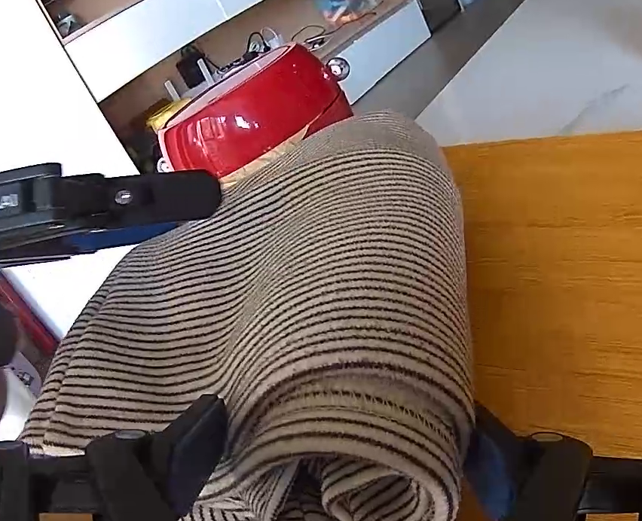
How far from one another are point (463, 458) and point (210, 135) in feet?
2.115

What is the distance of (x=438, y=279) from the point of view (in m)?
0.134

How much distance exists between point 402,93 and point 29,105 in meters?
1.381

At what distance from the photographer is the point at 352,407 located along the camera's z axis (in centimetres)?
10.5

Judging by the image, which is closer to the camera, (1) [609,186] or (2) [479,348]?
(2) [479,348]

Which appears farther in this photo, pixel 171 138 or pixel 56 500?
pixel 171 138

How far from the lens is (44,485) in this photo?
0.075 m

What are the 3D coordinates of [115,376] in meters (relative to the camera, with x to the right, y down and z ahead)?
(-0.062, 0.034, 0.158)

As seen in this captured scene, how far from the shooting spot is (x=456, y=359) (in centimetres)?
11.6

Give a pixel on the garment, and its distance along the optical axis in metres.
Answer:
(303, 309), 0.129 metres

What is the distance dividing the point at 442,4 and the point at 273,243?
301.2 centimetres

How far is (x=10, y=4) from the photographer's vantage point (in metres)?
1.249

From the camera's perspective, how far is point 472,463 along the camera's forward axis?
0.106 m

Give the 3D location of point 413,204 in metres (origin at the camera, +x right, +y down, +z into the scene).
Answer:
(0.026, -0.016, 0.159)

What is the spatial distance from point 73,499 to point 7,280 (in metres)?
1.721

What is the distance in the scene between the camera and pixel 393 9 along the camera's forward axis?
243.2 cm

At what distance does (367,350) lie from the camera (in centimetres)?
11.3

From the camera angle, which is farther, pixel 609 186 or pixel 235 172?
pixel 235 172
